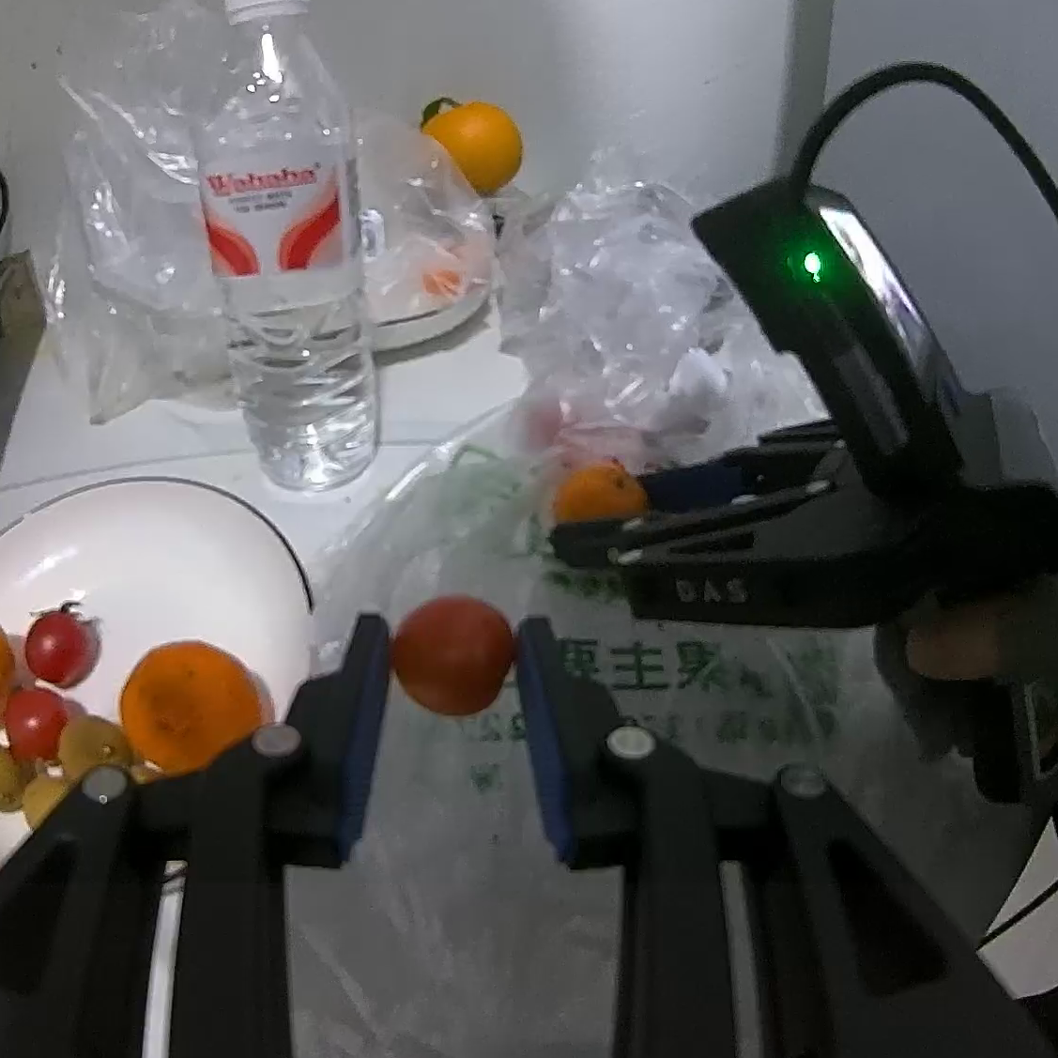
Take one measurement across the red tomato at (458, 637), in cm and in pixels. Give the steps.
True span ≈ 2.7 cm
Endpoints: (426, 708), (477, 598)
Span in the image = √((477 - 426)² + (708 - 598)²) = 121 px
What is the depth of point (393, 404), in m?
0.32
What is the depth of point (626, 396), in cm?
23.6
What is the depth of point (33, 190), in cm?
37.3
